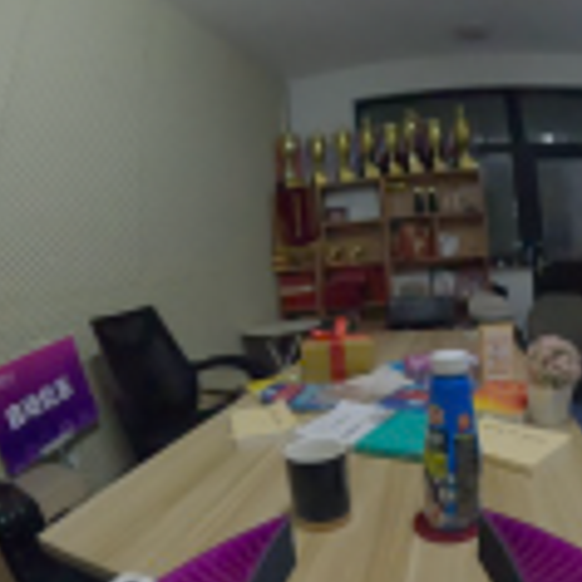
(1) Estimate the distance between the camera and the bottle seen at 451,456. Roughly is fine. Say it as you would aloud.
Solution: forty-two centimetres
(2) Need to know the nearer one: the spot at 298,46 or the spot at 490,471.
Solution: the spot at 490,471
(3) Which has the lower depth value, the spot at 327,125 or the spot at 461,303?
Solution: the spot at 461,303
(4) Camera-to-spot at 229,155 range? Roughly is fine. Say it as you would aloud.
Solution: three hundred nineteen centimetres
(5) How distant is the spot at 327,125 from the bottle seen at 451,456? Roughly is fine. Say it as you would aloud.
Solution: three hundred ninety-three centimetres
(6) 400 centimetres — is the spot at 451,2 closer than that to the camera?
Solution: yes
(7) Calculate the distance from the spot at 189,130 to the spot at 298,46. Roughly is fine. Say it as you would aloud.
Solution: one hundred thirty-three centimetres
